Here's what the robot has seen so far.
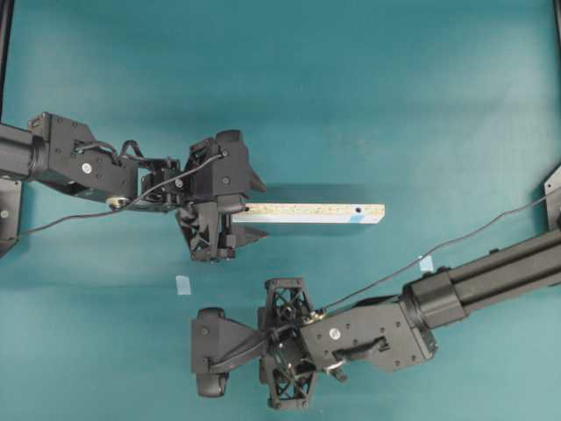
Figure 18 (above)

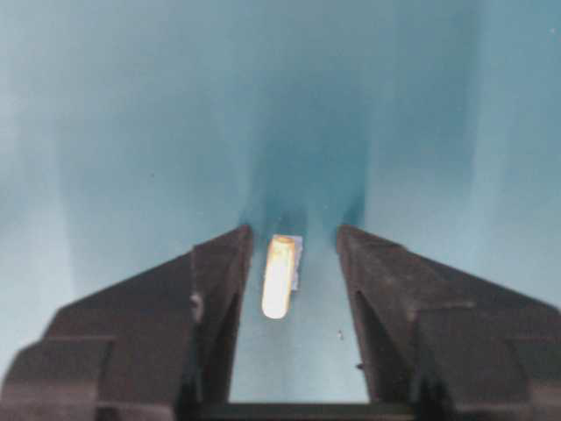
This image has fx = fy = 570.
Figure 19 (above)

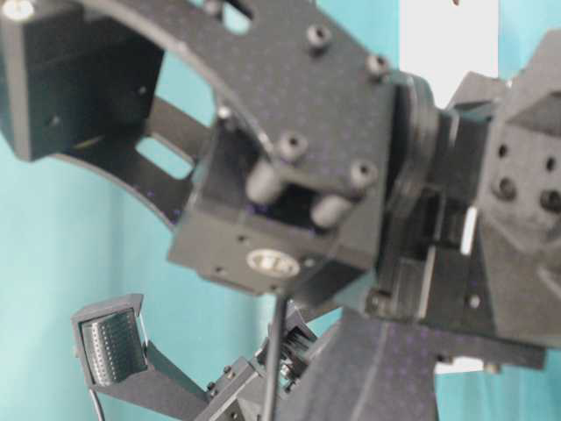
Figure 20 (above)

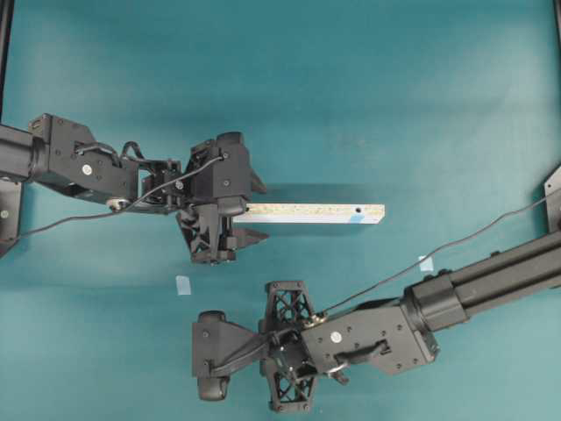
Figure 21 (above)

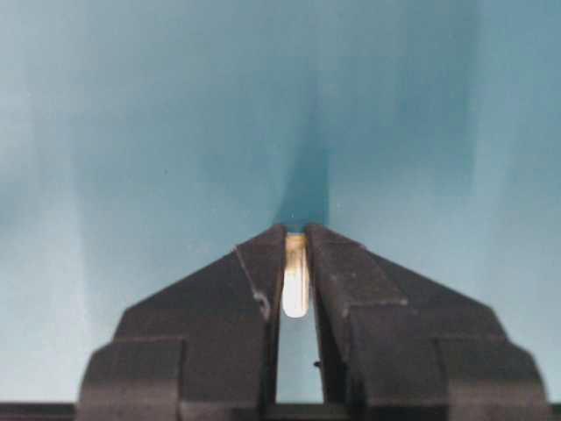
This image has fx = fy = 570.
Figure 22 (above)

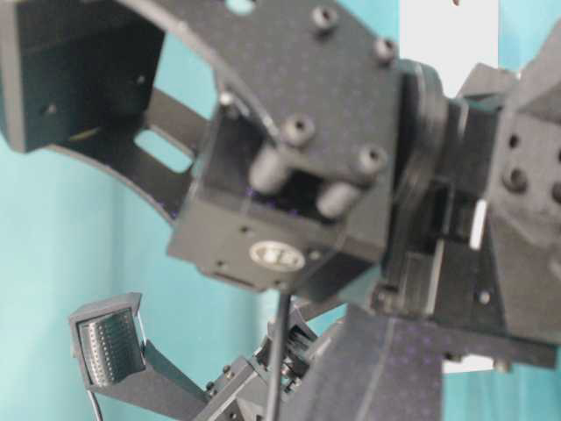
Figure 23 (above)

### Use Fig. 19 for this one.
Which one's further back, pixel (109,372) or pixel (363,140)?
pixel (363,140)

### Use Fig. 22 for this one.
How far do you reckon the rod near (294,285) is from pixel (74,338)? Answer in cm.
7.1 cm

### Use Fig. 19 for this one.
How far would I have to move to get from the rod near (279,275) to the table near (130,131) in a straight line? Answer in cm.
5.8 cm

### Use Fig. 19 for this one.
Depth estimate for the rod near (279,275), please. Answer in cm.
16.6 cm

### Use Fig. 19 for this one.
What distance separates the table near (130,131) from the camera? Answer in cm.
15.9 cm

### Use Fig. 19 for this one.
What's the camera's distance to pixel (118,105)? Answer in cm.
15.7 cm

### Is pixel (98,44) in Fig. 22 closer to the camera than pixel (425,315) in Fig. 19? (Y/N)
N

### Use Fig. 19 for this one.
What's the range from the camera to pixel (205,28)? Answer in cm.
15.2 cm

